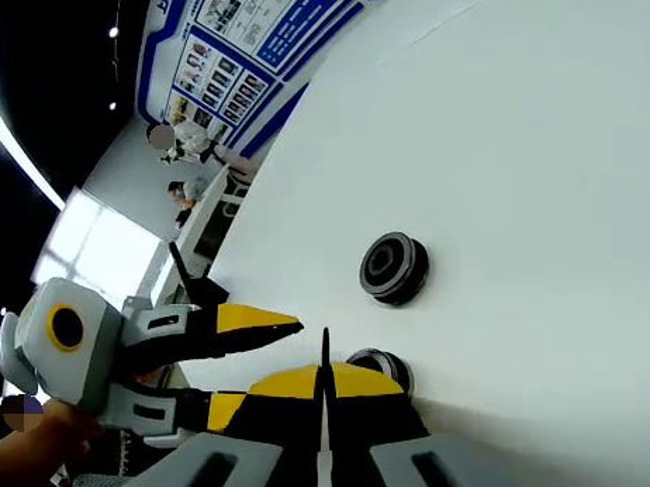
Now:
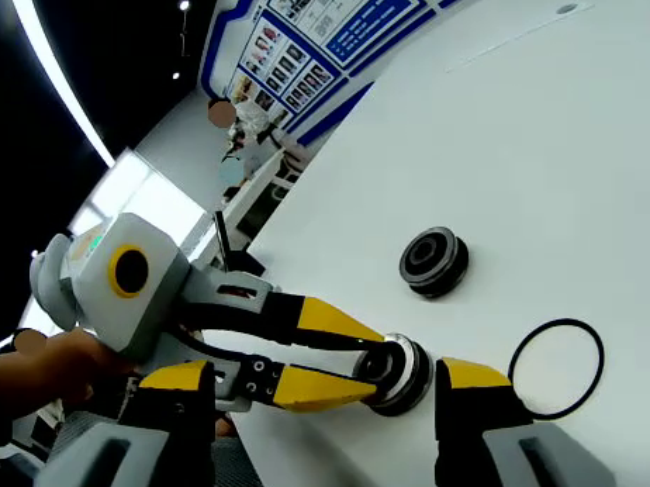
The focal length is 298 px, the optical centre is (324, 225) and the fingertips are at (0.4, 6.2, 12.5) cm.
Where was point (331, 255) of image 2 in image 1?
[289, 272]
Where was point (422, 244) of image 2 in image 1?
[379, 252]
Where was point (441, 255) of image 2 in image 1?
[399, 262]
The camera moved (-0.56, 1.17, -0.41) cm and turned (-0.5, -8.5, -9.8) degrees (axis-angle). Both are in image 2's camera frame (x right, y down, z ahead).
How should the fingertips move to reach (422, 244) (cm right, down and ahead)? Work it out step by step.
In image 1: (379, 252)
Lens distortion: small
With the camera's turn undone = (379, 252) rotated by (0.5, 8.5, 9.8) degrees = (421, 264)
Disparity in y = 264 - 244 = 20 px
Pixels from centre = 264 - 225 = 39 px
Depth = (focal length * move down - pixels from centre * move ahead) / disparity = (298 * 1.17 - 39 * (-0.41)) / 20 = (348.66 - (-15.99)) / 20 = 364.65 / 20 = 18.2 cm
Right of the camera ≈ 6.2 cm
Down from the camera ≈ 1.2 cm
From the fingertips = (right, down, depth) - fingertips = (6.2, 1.2, 18.2) - (0.4, 6.2, 12.5) = (5.8, -5.0, 5.7) cm
Between the fingers? no
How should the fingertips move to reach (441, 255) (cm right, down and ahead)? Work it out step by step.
In image 1: (399, 262)
Lens distortion: small
With the camera's turn undone = (399, 262) rotated by (0.5, 8.5, 9.8) degrees = (440, 278)
Disparity in y = 278 - 255 = 23 px
Pixels from centre = 278 - 225 = 53 px
Depth = (focal length * move down - pixels from centre * move ahead) / disparity = (298 * 1.17 - 53 * (-0.41)) / 23 = (348.66 - (-21.73)) / 23 = 370.39 / 23 = 16.1 cm
Right of the camera ≈ 6.7 cm
Down from the camera ≈ 1.7 cm
From the fingertips = (right, down, depth) - fingertips = (6.7, 1.7, 16.1) - (0.4, 6.2, 12.5) = (6.3, -4.5, 3.6) cm
Between the fingers? no
